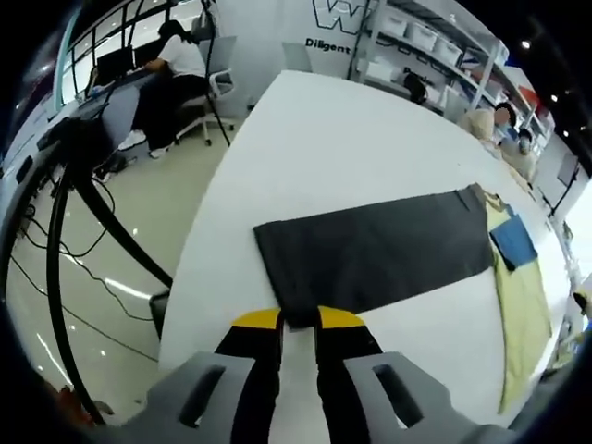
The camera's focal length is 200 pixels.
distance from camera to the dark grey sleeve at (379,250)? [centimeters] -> 17.0
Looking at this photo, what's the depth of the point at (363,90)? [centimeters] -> 60.8
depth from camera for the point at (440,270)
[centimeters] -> 16.4
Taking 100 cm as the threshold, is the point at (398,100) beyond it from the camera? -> no
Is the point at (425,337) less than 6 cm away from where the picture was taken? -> no
